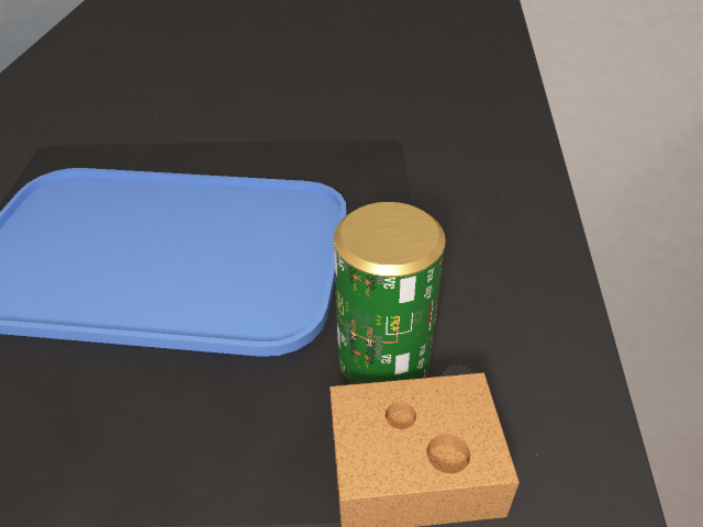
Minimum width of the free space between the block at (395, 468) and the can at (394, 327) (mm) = 15
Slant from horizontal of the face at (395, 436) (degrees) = 0
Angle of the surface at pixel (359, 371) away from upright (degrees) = 0
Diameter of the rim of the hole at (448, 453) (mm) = 24
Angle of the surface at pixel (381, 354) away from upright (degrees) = 0
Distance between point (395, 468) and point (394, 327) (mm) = 81
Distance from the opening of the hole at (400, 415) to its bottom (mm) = 10
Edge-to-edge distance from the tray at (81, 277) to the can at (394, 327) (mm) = 22
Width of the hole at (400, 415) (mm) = 18
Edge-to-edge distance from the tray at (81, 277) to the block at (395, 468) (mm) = 68
